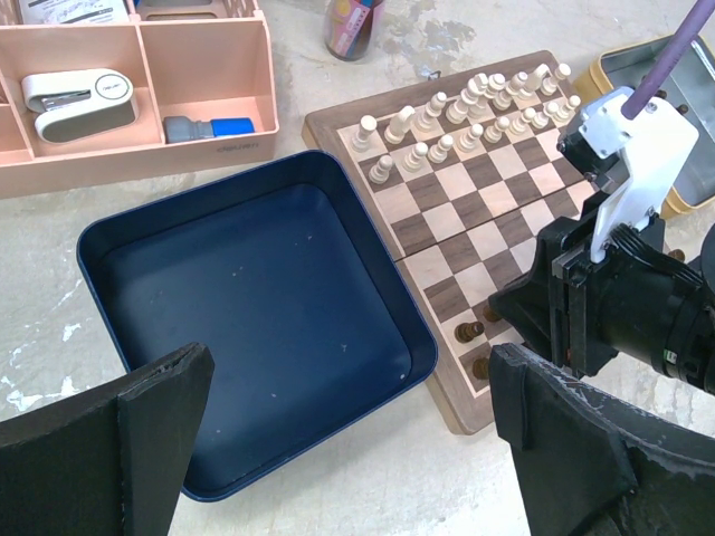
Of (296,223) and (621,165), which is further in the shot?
(296,223)

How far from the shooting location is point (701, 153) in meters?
0.536

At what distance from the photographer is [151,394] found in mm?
109

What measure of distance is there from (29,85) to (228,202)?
0.142 m

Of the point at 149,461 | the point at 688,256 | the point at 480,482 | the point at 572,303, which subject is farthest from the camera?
the point at 688,256

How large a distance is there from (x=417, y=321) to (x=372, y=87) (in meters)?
0.235

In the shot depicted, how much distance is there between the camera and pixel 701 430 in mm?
434

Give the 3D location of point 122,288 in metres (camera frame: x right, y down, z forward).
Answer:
(-0.165, 0.015, 0.345)

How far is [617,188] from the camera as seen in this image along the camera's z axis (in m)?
0.219

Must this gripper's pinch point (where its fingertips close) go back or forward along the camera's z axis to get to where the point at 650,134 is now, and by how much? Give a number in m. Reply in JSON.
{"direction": "forward", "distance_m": 0.063}

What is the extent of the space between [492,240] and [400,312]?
10.8 cm

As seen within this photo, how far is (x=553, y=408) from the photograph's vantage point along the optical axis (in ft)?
0.331

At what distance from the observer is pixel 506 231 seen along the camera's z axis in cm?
41.2

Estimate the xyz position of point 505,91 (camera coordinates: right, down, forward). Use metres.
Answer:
(0.141, -0.168, 0.451)

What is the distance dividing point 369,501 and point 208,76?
1.113 ft

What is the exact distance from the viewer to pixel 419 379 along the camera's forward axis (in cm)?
32.2

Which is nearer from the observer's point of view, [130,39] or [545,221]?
[130,39]

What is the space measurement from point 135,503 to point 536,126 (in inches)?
17.98

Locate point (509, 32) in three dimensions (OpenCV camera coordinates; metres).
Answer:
(0.169, -0.260, 0.524)

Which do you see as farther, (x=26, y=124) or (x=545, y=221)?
(x=545, y=221)

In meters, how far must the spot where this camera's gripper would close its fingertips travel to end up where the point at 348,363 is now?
0.224

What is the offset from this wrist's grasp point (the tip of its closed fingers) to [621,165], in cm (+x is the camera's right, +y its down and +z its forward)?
(12.2, -7.3, 6.5)

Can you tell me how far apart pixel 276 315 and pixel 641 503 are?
1.033 feet

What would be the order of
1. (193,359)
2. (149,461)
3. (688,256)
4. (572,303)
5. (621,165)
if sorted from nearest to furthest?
1. (149,461)
2. (193,359)
3. (621,165)
4. (572,303)
5. (688,256)

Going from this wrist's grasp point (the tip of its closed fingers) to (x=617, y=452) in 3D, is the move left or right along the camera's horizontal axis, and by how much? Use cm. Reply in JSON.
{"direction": "right", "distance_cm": 4.2}

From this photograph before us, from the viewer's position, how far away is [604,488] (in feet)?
0.254

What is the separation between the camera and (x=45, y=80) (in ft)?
1.053
